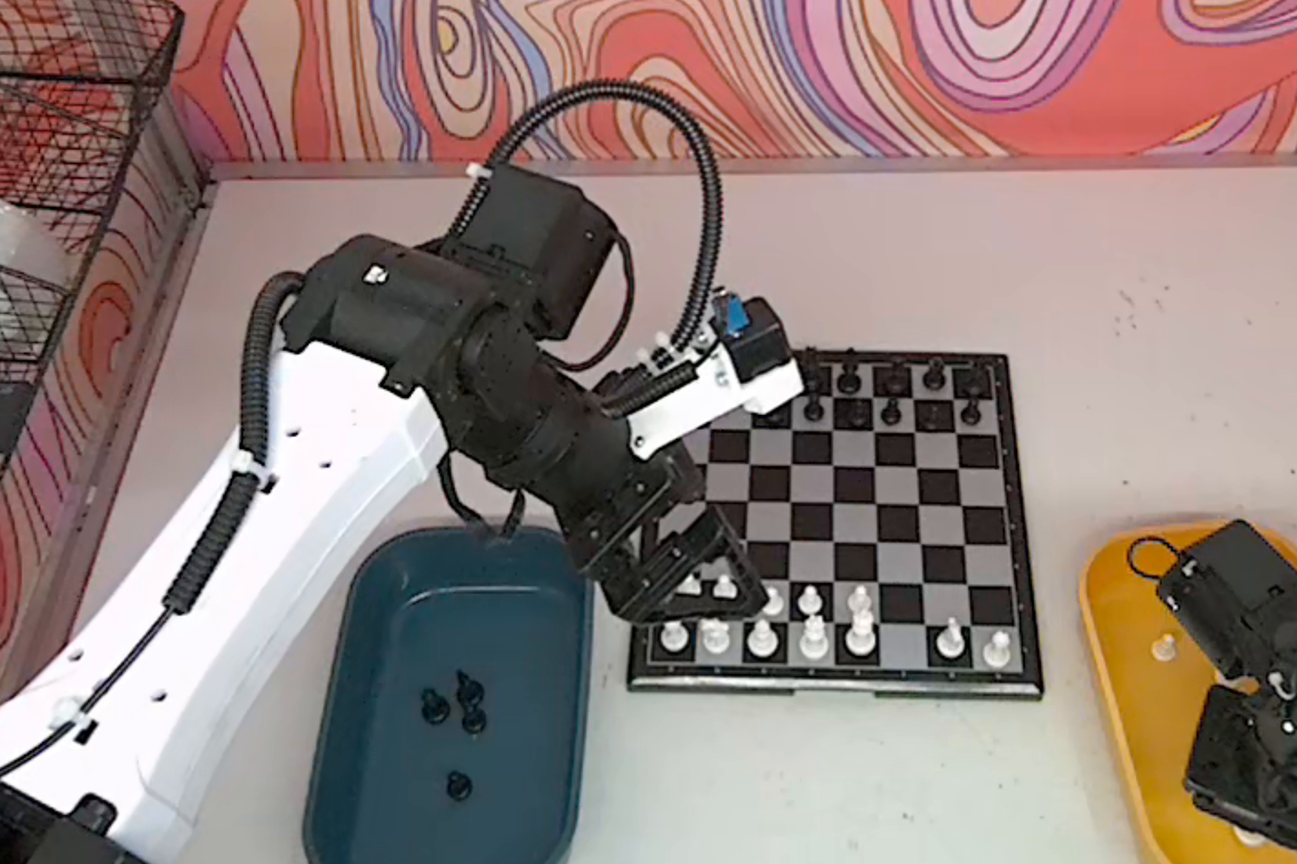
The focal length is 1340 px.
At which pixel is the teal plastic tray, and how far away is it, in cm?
(446, 762), 88.7 cm
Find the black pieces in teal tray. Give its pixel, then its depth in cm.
(466, 707), 89.0 cm
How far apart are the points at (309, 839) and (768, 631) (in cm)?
30.8
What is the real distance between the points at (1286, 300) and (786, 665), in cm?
54.9
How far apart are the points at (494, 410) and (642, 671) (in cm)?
41.5
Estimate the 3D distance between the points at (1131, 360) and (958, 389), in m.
0.157
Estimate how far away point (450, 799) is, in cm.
86.3
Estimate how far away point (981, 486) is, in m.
1.008
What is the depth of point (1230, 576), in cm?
70.0
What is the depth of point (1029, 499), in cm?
101.1
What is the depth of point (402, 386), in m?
0.500
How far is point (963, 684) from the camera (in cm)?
90.8
